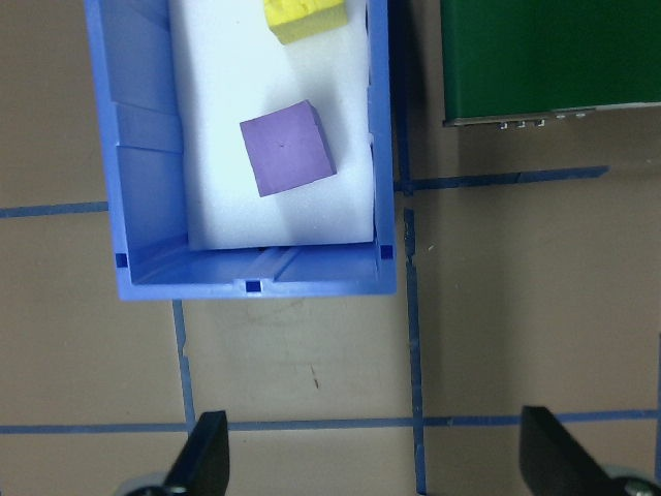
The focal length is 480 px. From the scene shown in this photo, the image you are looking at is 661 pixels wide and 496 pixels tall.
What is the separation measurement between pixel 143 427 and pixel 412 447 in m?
0.291

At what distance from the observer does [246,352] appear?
0.496 meters

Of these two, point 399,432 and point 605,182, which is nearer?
point 605,182

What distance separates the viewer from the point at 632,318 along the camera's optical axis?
1.487 ft

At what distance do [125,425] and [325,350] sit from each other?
0.787 ft

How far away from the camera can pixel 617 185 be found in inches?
17.15

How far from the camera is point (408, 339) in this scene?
0.477 m

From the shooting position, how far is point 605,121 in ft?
1.403

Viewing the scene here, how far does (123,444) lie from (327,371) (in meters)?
0.246

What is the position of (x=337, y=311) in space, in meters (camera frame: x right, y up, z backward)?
(0.003, -0.063, -0.479)

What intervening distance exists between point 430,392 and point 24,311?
0.438m

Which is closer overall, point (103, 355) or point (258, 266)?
point (258, 266)

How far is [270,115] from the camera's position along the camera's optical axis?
364 millimetres

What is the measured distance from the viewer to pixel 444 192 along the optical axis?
451 mm

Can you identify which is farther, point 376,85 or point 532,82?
point 532,82

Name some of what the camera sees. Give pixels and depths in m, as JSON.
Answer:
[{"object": "yellow block", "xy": [305, 16], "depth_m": 0.353}, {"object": "purple block", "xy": [287, 148], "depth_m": 0.368}]

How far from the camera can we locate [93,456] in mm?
533

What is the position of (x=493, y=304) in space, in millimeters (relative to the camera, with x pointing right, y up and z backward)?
(154, -54, -463)
